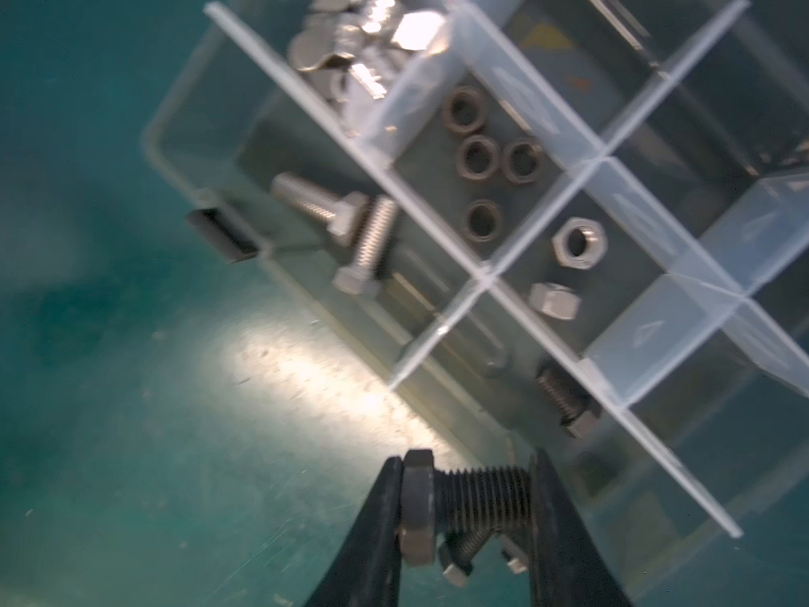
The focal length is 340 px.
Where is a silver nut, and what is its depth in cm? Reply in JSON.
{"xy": [581, 236], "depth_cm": 17.6}
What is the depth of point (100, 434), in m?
0.227
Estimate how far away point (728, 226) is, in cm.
16.2
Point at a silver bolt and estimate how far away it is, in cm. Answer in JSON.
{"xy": [338, 211], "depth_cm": 16.7}
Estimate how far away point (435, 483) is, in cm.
8.1
